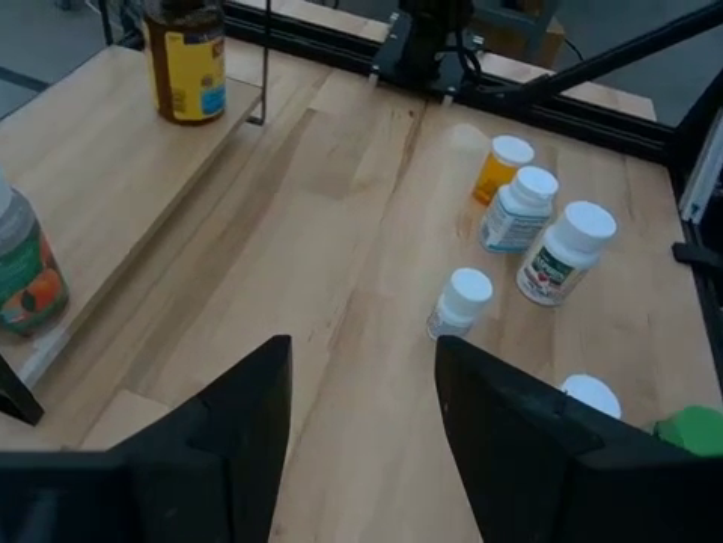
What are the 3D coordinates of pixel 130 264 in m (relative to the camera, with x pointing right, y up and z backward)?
(-0.207, 0.006, -0.421)

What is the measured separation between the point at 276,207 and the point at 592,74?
451mm

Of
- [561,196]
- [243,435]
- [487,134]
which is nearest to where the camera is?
[243,435]

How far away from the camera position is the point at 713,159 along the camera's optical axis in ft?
2.105

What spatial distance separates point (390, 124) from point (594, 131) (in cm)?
29.0

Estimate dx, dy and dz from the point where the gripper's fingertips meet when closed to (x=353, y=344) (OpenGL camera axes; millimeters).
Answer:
(-10, -42, -308)

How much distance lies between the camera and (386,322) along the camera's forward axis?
17.32 inches

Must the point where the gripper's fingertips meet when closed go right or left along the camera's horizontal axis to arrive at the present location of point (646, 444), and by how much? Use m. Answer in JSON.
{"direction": "right", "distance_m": 0.035}

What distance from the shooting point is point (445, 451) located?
0.374m

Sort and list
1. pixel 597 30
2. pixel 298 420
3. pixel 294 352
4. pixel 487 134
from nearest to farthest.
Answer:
pixel 298 420 → pixel 294 352 → pixel 487 134 → pixel 597 30

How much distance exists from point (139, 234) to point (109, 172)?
0.273ft

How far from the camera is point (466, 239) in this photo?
53.2cm

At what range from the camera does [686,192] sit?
64.5 cm

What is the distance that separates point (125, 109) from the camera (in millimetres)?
486

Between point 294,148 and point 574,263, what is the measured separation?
1.075 ft

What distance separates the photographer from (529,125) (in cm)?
71.3

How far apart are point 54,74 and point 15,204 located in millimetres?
2468

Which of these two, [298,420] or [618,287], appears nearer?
[298,420]

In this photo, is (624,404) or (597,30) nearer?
(624,404)

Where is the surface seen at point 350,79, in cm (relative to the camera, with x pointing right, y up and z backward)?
(-1.7, 27.5, -70.1)

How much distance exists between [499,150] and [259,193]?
0.852 feet

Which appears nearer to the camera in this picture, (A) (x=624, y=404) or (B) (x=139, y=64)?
(A) (x=624, y=404)

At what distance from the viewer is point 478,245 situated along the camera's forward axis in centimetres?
52.8

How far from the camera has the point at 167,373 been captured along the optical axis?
366mm

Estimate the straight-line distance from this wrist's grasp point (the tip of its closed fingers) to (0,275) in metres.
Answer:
0.261

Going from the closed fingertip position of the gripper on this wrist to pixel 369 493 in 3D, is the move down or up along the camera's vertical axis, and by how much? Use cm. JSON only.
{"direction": "down", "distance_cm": 13.7}

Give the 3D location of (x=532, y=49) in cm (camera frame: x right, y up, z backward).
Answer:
(80.3, 105.1, -237.0)
